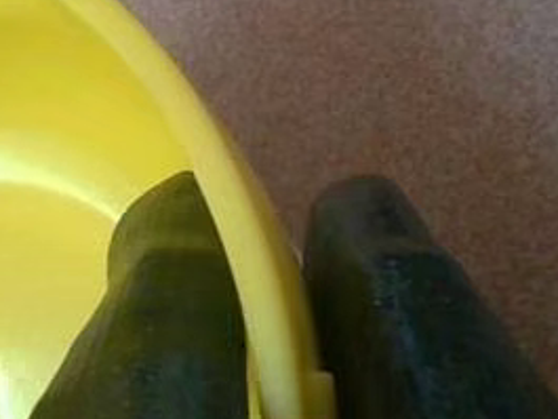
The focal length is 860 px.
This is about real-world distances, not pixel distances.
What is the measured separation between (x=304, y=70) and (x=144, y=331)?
0.087 metres

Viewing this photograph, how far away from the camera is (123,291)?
68 millimetres

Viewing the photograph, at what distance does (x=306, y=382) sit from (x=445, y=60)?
3.03 inches

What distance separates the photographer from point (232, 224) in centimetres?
6.6

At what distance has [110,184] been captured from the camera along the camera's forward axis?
0.132 metres

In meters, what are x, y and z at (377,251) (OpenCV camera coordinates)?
(0.008, 0.004, 0.076)

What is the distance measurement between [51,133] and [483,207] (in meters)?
0.066

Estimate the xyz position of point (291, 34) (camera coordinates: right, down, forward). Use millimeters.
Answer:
(2, -30, 146)

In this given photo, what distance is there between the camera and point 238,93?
0.478ft

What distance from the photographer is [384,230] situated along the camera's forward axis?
0.277 ft

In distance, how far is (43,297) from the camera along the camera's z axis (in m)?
0.128

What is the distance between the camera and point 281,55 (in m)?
0.145

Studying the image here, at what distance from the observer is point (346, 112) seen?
0.136 meters

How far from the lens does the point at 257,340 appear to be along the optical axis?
0.064m

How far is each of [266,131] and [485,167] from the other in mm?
37

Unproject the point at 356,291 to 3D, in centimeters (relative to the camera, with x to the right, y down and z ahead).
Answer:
(0.6, 0.7, 7.2)

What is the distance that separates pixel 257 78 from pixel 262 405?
0.090m
